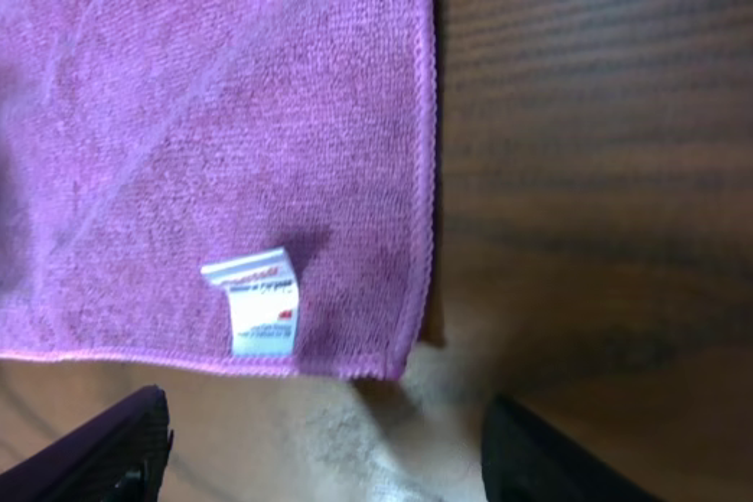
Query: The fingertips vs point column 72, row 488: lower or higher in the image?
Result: higher
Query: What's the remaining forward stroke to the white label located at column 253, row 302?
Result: roughly 0.041m
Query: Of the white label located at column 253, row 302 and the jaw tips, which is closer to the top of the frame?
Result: the white label located at column 253, row 302
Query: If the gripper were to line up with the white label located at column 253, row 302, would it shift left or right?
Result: left
